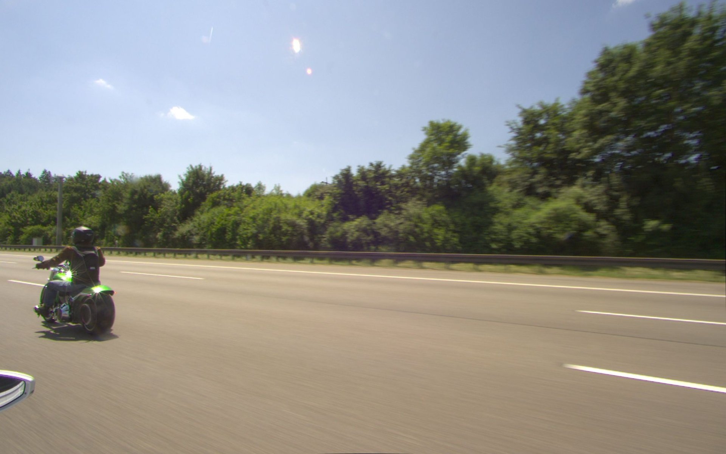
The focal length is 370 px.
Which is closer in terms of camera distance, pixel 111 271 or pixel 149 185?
pixel 111 271

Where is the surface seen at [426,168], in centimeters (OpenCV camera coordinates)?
(440, -439, 2589)

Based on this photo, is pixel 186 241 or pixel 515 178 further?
pixel 186 241

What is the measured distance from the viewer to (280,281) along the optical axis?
12.7 meters

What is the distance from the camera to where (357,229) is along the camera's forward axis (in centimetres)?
2624

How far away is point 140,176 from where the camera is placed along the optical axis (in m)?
42.4

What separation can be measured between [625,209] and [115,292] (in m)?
21.2

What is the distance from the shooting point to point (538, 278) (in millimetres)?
13578

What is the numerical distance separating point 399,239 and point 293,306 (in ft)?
57.5

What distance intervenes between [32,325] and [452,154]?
22009 mm

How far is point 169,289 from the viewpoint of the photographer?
10706mm

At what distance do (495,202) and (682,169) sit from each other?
9.17m

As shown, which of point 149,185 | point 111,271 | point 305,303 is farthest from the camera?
point 149,185

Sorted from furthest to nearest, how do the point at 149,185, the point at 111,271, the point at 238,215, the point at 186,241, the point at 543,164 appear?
the point at 149,185, the point at 186,241, the point at 238,215, the point at 543,164, the point at 111,271

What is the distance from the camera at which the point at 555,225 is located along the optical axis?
19867mm

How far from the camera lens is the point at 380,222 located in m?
25.1

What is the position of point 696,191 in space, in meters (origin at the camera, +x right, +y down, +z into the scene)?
(14.47, -1.77, 16.12)

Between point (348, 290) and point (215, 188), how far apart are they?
3572 centimetres

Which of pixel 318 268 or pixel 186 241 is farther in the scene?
pixel 186 241

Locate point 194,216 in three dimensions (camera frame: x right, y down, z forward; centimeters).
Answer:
(-1770, -172, 3887)

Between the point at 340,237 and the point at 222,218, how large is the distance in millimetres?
14015

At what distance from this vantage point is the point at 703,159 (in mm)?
17983

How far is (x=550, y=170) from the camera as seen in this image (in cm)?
2329
